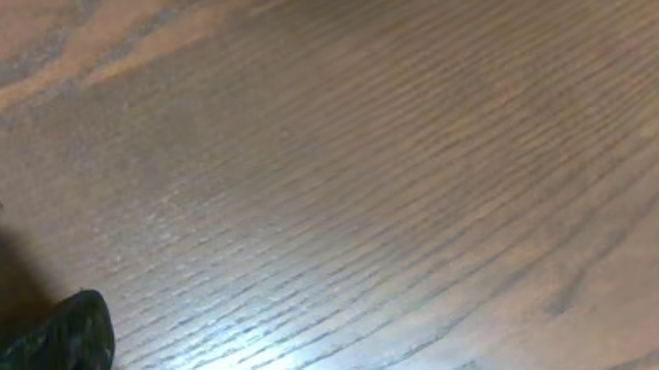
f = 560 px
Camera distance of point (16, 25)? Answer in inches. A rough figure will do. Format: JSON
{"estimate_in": 9}
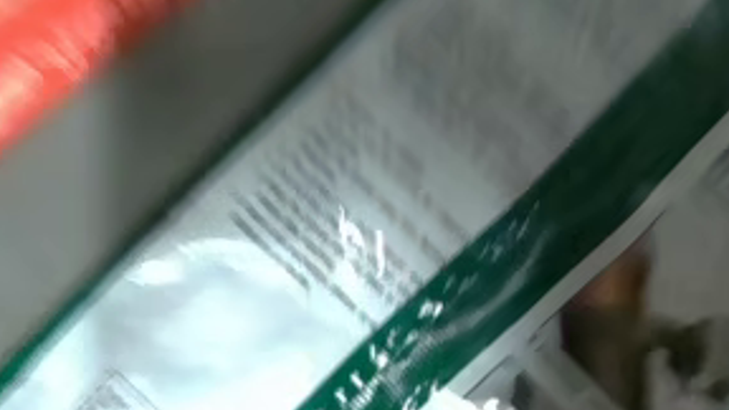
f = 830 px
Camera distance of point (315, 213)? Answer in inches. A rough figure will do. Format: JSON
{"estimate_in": 7}
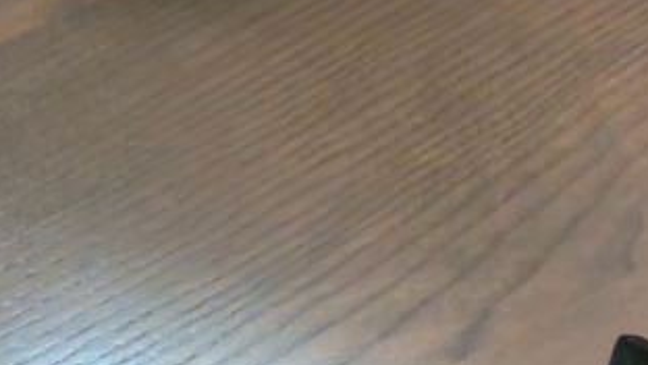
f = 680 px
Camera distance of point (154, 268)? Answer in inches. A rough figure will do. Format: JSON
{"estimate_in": 10}
